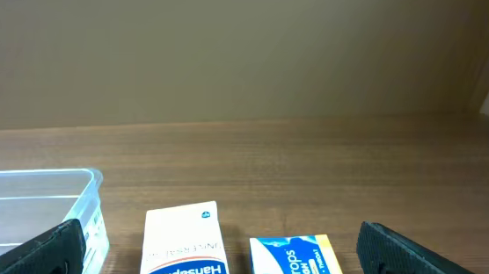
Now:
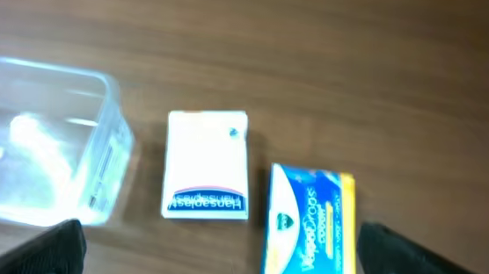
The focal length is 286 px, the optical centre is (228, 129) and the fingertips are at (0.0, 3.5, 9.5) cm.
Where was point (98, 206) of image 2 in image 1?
out of view
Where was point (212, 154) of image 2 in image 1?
[188, 233]
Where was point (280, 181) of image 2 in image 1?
[257, 250]
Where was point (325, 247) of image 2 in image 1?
out of view
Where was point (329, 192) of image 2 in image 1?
[307, 249]
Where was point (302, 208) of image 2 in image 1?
[284, 267]
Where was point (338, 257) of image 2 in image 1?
out of view
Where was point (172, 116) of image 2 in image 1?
[149, 213]
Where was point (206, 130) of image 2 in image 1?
[180, 217]
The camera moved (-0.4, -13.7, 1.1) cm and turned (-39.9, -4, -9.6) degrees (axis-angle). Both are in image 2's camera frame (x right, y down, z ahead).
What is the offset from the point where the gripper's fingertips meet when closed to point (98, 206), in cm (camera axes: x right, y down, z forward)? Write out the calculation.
Match in image 1: out of view, so can't triangulate
Depth by eye ≈ 25.9 cm
Right of the camera = (x - centre x) * depth / focal length = (98 - 228) * 25.9 / 286 = -11.8 cm
Down from the camera = (y - centre y) * depth / focal length = (206 - 129) * 25.9 / 286 = 7.0 cm
Offset = (right, down, depth) - fingertips = (-11.8, 7.0, 25.9) - (0.0, 3.5, 9.5) = (-11.8, 3.5, 16.4) cm
Between the fingers? no
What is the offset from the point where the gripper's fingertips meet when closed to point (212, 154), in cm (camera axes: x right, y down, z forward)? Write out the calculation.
Match in image 1: (188, 233)
Lens distortion: small
With the camera's turn undone = (188, 233) rotated by (39.9, 4, 9.6) degrees = (209, 20)
Disparity in y = 20 - 154 = -134 px
Pixels from centre = 20 - 129 = -109 px
Depth = (focal length * move down - pixels from centre * move ahead) / disparity = (286 * (-13.7) - (-109) * 1.1) / (-134) = (-3918.2 - (-119.9)) / (-134) = -3798.3 / (-134) = 28.3 cm
Right of the camera = (x - centre x) * depth / focal length = (212 - 228) * 28.3 / 286 = -1.6 cm
Down from the camera = (y - centre y) * depth / focal length = (154 - 129) * 28.3 / 286 = 2.5 cm
Offset = (right, down, depth) - fingertips = (-1.6, 2.5, 28.3) - (0.0, 3.5, 9.5) = (-1.6, -1.0, 18.8) cm
Between the fingers? no
